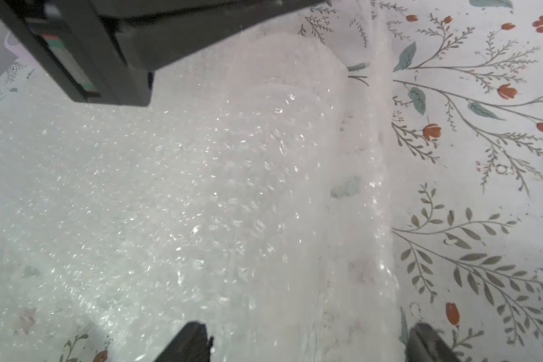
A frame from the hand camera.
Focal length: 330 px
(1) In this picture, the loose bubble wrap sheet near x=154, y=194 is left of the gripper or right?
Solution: It's left for the loose bubble wrap sheet near x=154, y=194.
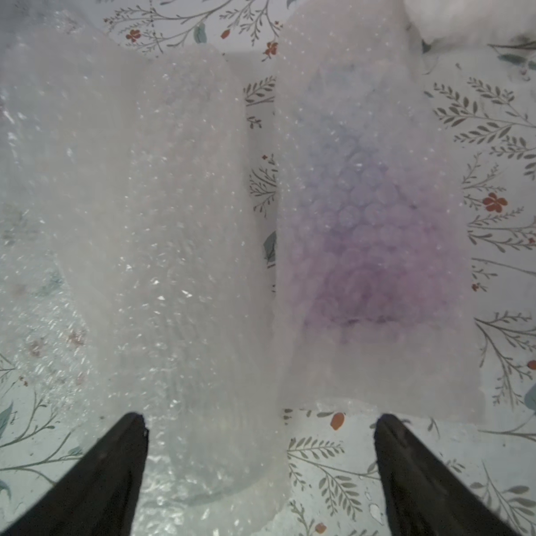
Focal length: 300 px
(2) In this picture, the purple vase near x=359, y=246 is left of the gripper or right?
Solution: It's right for the purple vase near x=359, y=246.
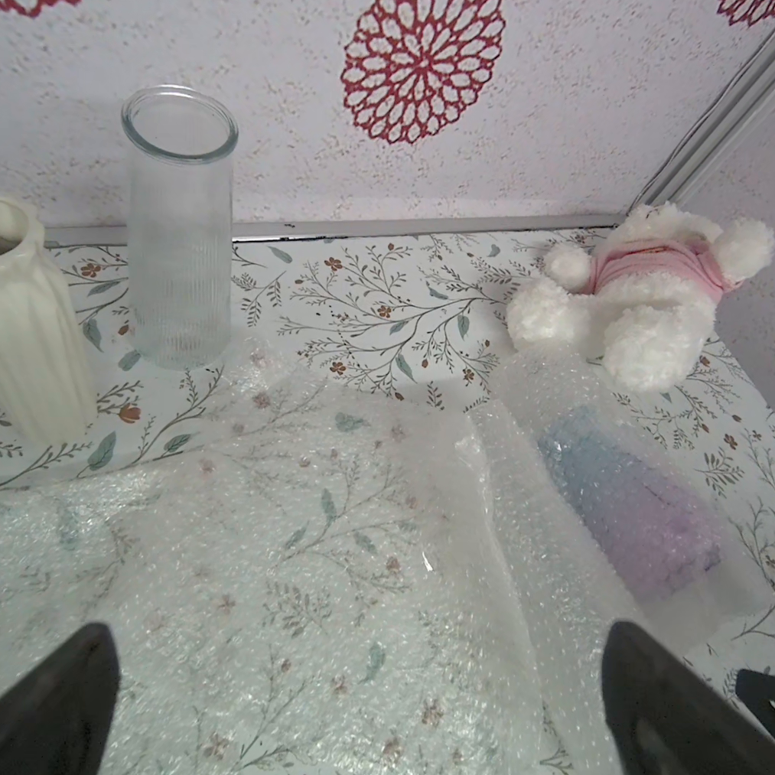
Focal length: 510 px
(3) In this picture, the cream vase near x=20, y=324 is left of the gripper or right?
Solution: It's left for the cream vase near x=20, y=324.
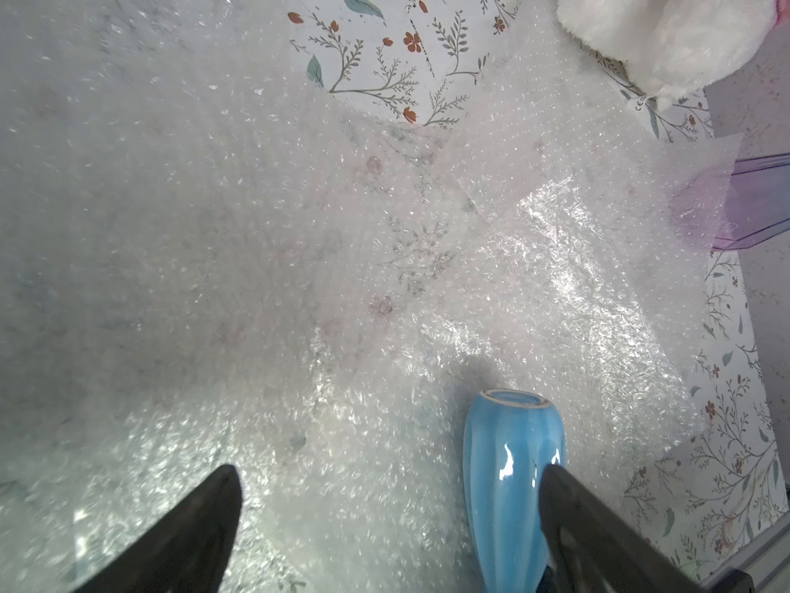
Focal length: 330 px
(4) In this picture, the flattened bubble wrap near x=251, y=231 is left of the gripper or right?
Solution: It's left for the flattened bubble wrap near x=251, y=231.
